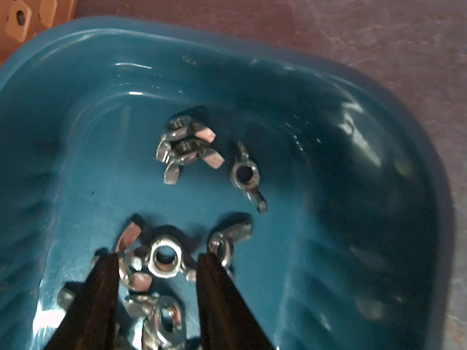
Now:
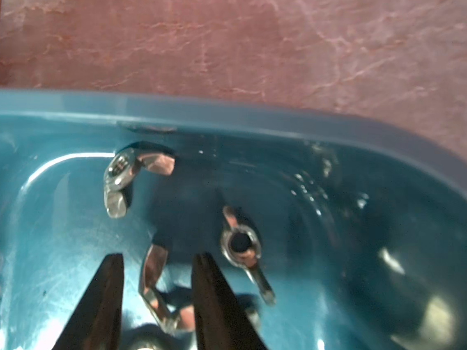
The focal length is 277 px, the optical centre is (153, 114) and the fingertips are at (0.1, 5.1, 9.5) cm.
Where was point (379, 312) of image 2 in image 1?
[339, 228]
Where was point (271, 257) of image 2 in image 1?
[266, 187]
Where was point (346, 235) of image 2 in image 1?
[322, 177]
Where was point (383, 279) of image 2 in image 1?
[345, 204]
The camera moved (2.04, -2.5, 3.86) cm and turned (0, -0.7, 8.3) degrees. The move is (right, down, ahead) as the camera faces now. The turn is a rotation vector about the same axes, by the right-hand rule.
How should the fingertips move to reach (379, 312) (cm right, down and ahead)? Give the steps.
Same point in image 1: (339, 228)
Lens distortion: small
With the camera's turn undone = (339, 228) rotated by (0, 0.7, -8.3) degrees = (359, 200)
Shift in y = 200 - 312 = -112 px
Pixels from centre = 200 - 114 = 86 px
Depth = (focal length * move down - pixels from centre * move ahead) / shift = (277 * (-2.5) - 86 * 3.86) / (-112) = (-692.5 - 331.96) / (-112) = -1024.46 / (-112) = 9.1 cm
Right of the camera ≈ 7.4 cm
Down from the camera ≈ 6.1 cm
Offset = (right, down, depth) - fingertips = (7.4, 6.1, 9.1) - (0.1, 5.1, 9.5) = (7.3, 1.0, -0.4) cm
Would closing now pinch that exact spot? no
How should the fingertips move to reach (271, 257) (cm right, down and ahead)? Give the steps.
Same point in image 1: (266, 187)
Lens distortion: small
With the camera's turn undone = (266, 187) rotated by (0, 0.7, -8.3) degrees = (279, 170)
Shift in y = 170 - 257 = -87 px
Pixels from centre = 170 - 114 = 56 px
Depth = (focal length * move down - pixels from centre * move ahead) / shift = (277 * (-2.5) - 56 * 3.86) / (-87) = (-692.5 - 216.16) / (-87) = -908.66 / (-87) = 10.4 cm
Right of the camera ≈ 4.4 cm
Down from the camera ≈ 5.0 cm
Offset = (right, down, depth) - fingertips = (4.4, 5.0, 10.4) - (0.1, 5.1, 9.5) = (4.3, -0.1, 0.9) cm
Would closing now pinch that exact spot? maybe
